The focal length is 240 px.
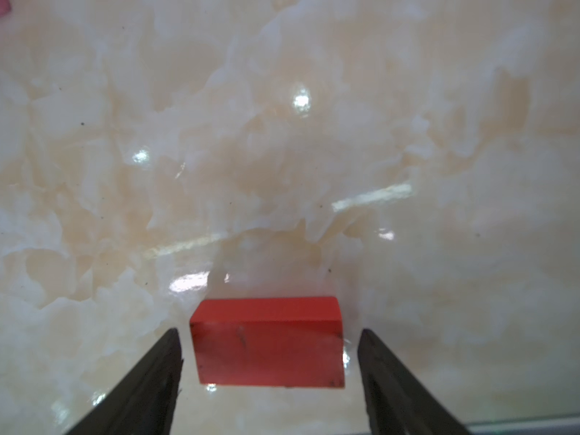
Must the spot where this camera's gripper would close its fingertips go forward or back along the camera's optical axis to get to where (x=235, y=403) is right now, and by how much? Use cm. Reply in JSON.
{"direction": "forward", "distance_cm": 2.8}

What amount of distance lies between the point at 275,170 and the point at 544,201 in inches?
3.96

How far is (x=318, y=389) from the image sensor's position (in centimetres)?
12.0

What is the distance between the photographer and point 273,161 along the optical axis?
0.10m

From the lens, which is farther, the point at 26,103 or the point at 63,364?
the point at 63,364

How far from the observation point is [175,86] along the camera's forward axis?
0.09 m

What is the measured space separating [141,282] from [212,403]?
0.07 meters

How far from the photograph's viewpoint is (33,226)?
0.359 ft

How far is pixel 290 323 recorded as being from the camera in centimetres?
9.6

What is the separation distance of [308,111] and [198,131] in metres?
0.04

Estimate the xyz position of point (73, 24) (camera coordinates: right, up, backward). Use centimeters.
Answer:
(-8.7, 7.2, -9.0)

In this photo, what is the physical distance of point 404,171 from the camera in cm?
9.6

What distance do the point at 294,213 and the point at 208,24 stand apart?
0.07m

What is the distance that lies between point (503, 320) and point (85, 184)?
18.8 centimetres

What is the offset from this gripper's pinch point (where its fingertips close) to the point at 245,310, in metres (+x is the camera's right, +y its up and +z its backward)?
(-0.013, 0.011, -0.006)

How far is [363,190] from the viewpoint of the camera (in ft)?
0.32

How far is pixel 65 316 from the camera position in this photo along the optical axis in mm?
120

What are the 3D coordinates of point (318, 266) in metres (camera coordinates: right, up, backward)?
(0.012, -0.019, -0.106)

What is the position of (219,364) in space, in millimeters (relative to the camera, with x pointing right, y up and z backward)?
(-30, -57, -102)

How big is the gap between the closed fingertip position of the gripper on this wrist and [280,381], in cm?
1.5

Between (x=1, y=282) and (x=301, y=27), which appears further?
(x=1, y=282)

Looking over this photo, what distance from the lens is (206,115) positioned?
9.5 cm

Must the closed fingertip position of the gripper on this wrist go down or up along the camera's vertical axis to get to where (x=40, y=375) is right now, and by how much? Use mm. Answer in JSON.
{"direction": "down", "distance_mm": 35}

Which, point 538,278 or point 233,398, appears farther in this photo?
point 233,398

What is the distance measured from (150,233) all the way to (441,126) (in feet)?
0.41
